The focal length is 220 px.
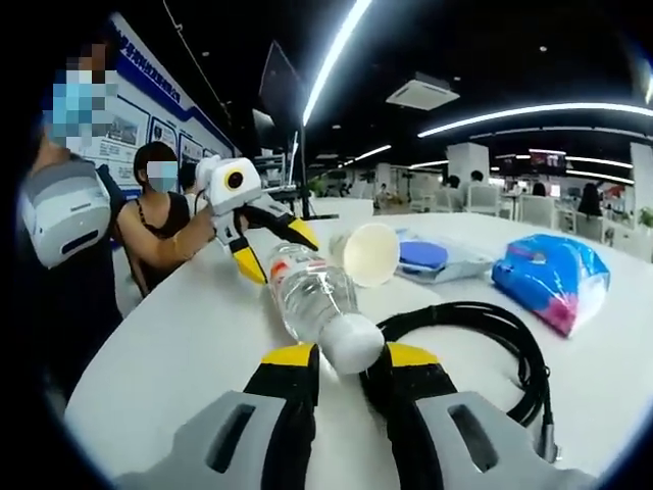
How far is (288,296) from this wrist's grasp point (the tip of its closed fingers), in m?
0.058

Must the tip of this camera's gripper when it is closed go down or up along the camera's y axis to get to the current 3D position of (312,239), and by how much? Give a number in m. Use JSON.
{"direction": "up", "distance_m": 0.066}

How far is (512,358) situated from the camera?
109 millimetres

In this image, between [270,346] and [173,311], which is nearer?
[270,346]

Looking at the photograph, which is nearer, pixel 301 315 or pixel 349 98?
pixel 301 315

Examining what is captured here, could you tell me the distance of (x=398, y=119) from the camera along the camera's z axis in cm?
416.7

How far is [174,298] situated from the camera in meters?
0.212

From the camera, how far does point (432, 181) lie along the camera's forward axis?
4745 mm

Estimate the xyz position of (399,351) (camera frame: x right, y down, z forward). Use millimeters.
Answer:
(26, 50, 95)

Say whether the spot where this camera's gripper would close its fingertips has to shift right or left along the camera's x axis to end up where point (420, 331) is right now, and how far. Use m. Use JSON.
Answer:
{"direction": "right", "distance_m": 0.051}

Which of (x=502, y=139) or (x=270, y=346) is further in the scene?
(x=502, y=139)

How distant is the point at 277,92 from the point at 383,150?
15.028 feet

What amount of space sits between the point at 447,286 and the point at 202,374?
0.864ft

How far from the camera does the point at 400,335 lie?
0.520ft

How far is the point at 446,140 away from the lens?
172.66 inches

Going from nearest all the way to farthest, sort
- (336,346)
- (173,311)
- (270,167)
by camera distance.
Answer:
(336,346), (173,311), (270,167)

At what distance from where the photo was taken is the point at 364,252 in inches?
9.37

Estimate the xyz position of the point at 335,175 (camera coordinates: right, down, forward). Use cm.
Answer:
(-25.9, -181.7, 518.5)

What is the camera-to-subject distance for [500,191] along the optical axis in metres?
2.455

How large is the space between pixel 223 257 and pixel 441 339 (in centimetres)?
40.7

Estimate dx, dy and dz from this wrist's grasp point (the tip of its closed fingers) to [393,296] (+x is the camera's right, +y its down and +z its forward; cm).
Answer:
(4.1, -0.3, 10.1)

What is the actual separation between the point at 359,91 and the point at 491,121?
2.789 m

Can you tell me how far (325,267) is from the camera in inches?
6.11

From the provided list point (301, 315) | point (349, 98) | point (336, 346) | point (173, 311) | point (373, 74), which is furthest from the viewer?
point (349, 98)

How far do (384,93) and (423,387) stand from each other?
4.147m

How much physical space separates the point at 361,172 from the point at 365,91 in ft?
7.620

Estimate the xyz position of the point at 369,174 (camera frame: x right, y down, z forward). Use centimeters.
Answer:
(60.5, -185.1, 518.6)
